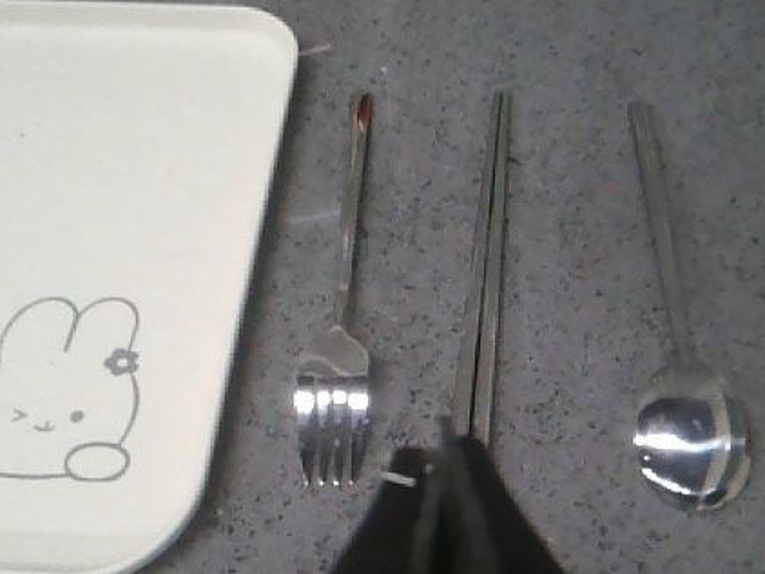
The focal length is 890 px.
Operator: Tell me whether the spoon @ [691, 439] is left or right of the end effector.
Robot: right
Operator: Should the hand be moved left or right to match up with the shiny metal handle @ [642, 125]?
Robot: right
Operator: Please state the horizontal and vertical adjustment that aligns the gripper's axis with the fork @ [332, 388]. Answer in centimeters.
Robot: left: 3.6cm; down: 7.4cm
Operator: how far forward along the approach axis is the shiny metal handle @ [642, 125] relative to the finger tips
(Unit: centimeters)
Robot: 27.7cm
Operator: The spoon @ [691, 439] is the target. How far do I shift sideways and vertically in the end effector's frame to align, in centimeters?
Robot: right: 8.2cm; down: 8.3cm
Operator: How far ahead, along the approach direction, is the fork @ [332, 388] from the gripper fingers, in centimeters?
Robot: 17.2cm
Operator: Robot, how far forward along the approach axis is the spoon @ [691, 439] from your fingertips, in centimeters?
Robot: 15.6cm
